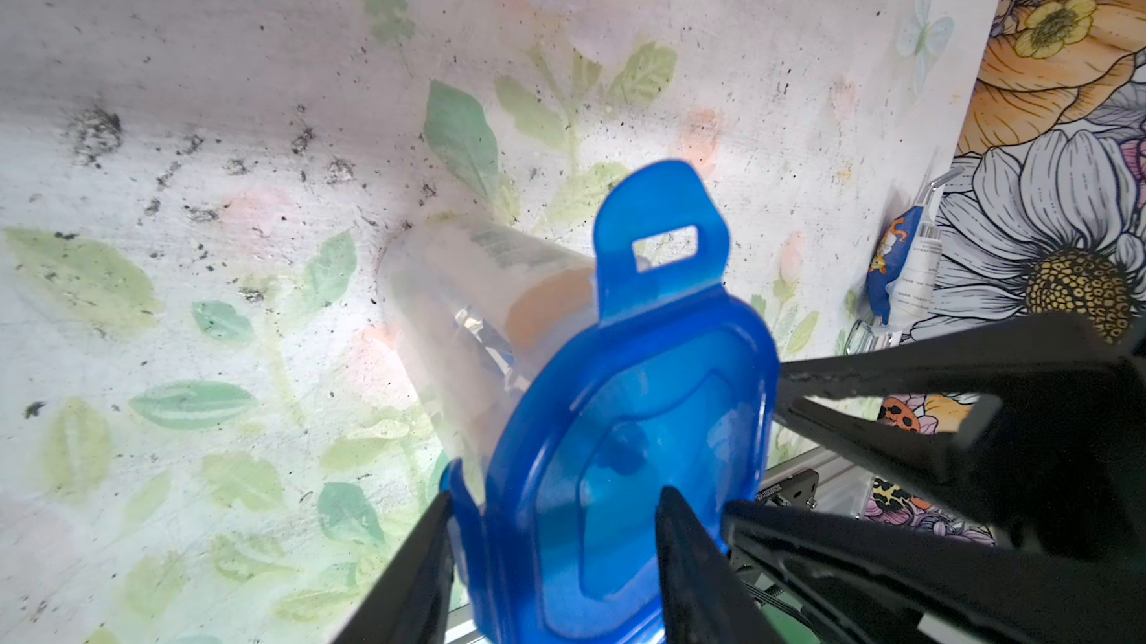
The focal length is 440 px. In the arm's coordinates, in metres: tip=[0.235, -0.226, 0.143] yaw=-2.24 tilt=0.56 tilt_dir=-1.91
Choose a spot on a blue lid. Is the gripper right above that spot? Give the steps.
Blue lid: pixel (624, 424)
Where the gripper would land: (561, 516)
Gap right in the picture ≈ 0.014 m
Gap up in the picture ≈ 0.018 m
Picture right, in the arm's axes = (cos(yaw), sin(yaw)) = (cos(-2.24), sin(-2.24)) = (-0.620, -0.784)
Picture up, in the arm's axes = (-sin(yaw), cos(yaw)) = (0.784, -0.620)
Move = gap right * picture right + gap up * picture up = 0.014 * (-0.620, -0.784) + 0.018 * (0.784, -0.620) = (0.005, -0.022) m
New position = tip + move = (0.235, -0.226) + (0.005, -0.022) = (0.240, -0.248) m
Distance to move = sqrt(0.005^2 + (-0.022)^2) = 0.023 m
Lined up (within 0.02 m)? 0.023 >= 0.02, so no
